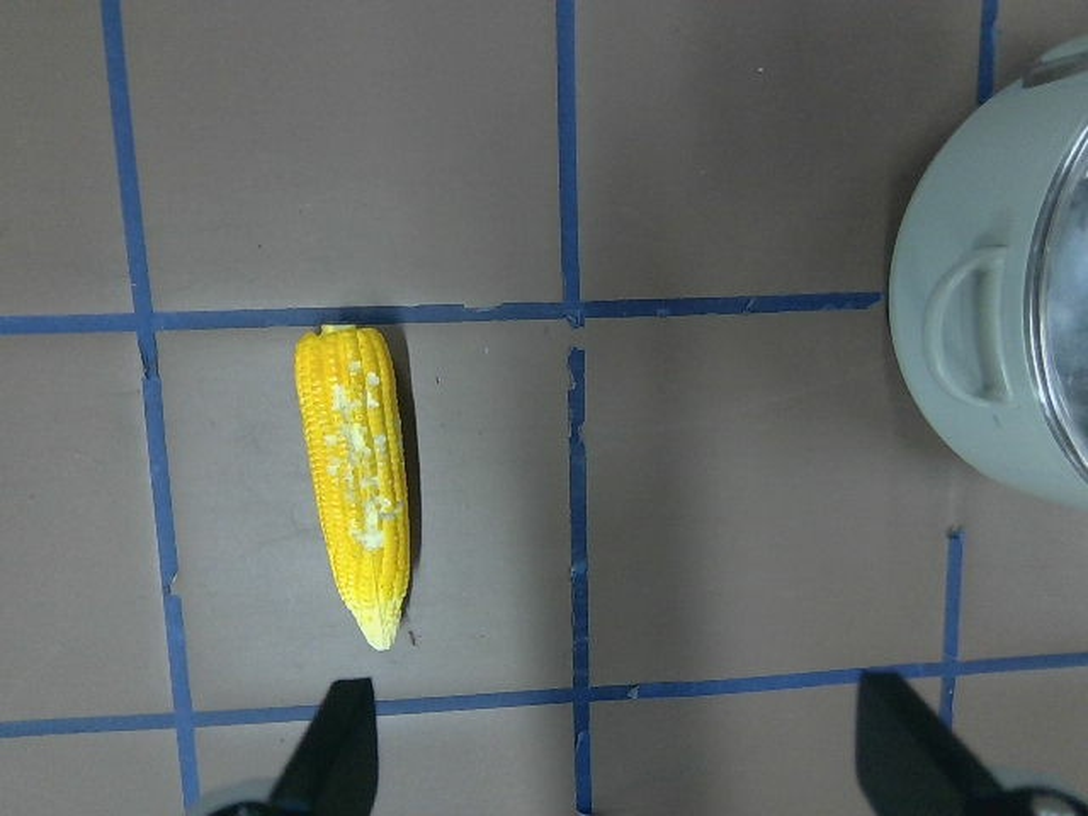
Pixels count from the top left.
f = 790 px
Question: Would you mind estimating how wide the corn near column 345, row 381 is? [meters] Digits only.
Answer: 0.047

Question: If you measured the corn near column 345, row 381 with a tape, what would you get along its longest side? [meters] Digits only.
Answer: 0.184

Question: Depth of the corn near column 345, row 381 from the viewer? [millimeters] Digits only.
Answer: 402

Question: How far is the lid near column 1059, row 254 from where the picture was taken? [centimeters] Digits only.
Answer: 33.7

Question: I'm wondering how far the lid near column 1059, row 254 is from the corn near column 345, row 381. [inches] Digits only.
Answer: 13.1

